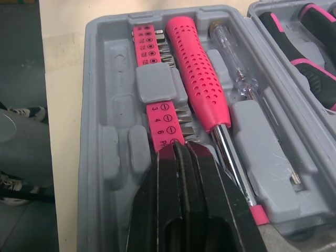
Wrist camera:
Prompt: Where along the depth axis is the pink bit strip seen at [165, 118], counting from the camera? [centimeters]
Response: about 11.6 centimeters

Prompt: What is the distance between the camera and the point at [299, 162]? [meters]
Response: about 0.105 meters

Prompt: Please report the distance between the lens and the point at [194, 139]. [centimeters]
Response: about 11.5 centimeters

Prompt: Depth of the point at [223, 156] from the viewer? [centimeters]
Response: about 10.7 centimeters

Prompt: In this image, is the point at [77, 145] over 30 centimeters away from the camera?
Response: no

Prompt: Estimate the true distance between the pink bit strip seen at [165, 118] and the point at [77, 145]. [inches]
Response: about 2.2 inches

